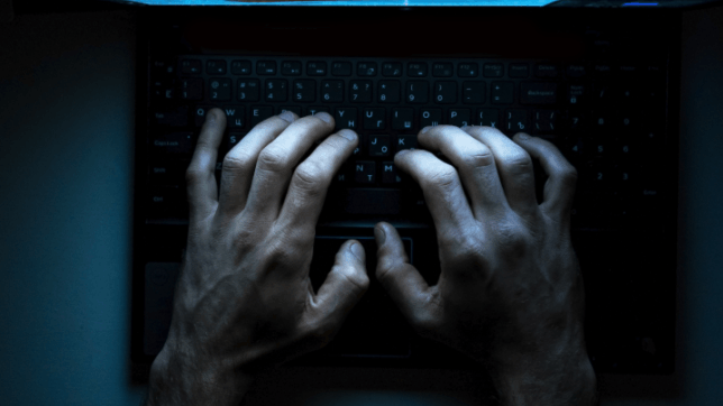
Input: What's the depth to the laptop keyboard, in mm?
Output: About 370 mm from the camera.
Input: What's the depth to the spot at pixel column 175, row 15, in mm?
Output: About 366 mm from the camera.
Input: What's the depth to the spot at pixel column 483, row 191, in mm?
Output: About 348 mm from the camera.
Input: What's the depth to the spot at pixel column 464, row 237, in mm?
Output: About 342 mm from the camera.
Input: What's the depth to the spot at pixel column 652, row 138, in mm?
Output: About 366 mm from the camera.
